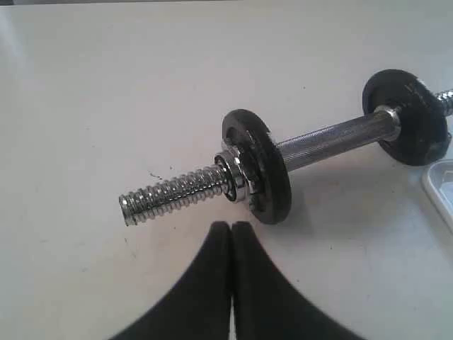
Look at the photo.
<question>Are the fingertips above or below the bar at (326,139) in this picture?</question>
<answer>below</answer>
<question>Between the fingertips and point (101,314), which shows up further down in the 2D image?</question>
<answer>point (101,314)</answer>
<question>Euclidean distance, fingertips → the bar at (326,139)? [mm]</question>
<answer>~156 mm</answer>
